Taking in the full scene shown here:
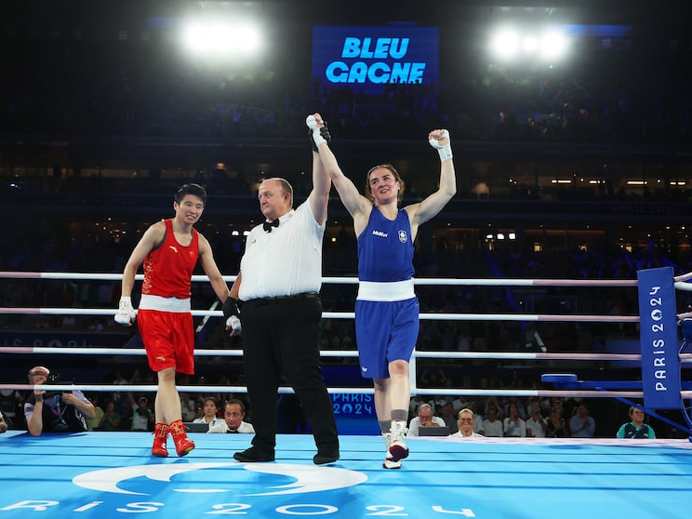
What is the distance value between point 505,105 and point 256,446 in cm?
1784

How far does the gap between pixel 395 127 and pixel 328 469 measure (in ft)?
54.0

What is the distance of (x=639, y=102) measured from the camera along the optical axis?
19.4 m

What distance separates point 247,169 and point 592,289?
1141 cm

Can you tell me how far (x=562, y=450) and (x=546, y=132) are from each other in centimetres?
1623

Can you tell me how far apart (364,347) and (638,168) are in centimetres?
2193

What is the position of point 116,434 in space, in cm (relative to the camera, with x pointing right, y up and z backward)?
(-136, -104, -391)

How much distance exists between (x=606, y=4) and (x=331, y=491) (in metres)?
13.8

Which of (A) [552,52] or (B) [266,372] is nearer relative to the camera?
(B) [266,372]

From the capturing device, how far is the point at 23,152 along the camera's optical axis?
20362 millimetres

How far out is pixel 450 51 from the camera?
20923 mm

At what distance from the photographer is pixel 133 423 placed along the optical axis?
8890 mm

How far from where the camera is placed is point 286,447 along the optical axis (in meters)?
3.48

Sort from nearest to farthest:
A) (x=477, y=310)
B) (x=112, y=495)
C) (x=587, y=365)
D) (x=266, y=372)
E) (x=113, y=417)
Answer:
(x=112, y=495), (x=266, y=372), (x=113, y=417), (x=587, y=365), (x=477, y=310)

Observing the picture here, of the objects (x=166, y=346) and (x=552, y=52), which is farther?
(x=552, y=52)

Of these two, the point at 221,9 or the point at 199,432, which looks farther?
the point at 221,9

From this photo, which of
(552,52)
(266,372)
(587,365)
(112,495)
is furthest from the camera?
(552,52)

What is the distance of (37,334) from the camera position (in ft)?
40.2

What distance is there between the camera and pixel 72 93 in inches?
764

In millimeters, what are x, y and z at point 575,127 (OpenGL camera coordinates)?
(6418, 3685, -18686)

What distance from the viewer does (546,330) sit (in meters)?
13.6

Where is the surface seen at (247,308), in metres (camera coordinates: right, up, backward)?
(-0.45, -0.23, -3.06)

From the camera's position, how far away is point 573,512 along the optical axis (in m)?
2.10
